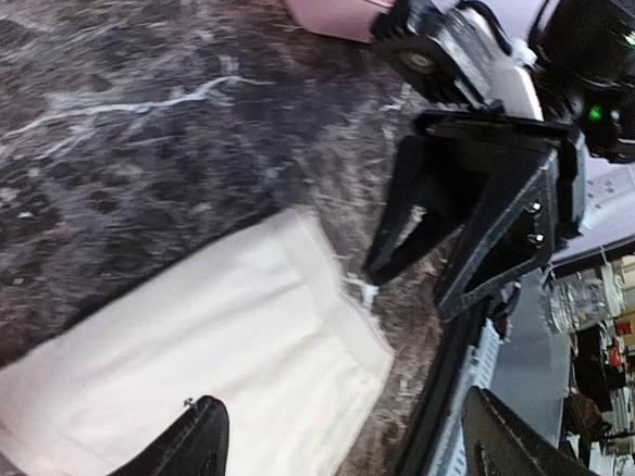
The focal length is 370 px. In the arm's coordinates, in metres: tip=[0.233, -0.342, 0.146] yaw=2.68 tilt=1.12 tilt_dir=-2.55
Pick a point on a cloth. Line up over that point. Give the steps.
Cloth: at (249, 324)
Going straight down, the gripper lands at: (172, 396)
Offset right in the image ≈ 0.048 m
Offset up in the image ≈ 0.052 m
Image right, in the arm's axes = (cos(yaw), sin(yaw)) = (cos(2.68), sin(2.68)) = (-0.895, 0.445)
Image up, in the arm's axes = (-sin(yaw), cos(yaw)) = (-0.445, -0.895)
Move = offset right × image right + offset up × image up = 0.048 × (-0.895, 0.445) + 0.052 × (-0.445, -0.895) = (-0.066, -0.025) m
Target = tip + move = (0.233, -0.342) + (-0.066, -0.025) = (0.167, -0.367) m
Length of the move = √((-0.066)² + (-0.025)²) = 0.071 m
Lined up before moving (within 0.02 m)? 0.071 ≥ 0.02, so no
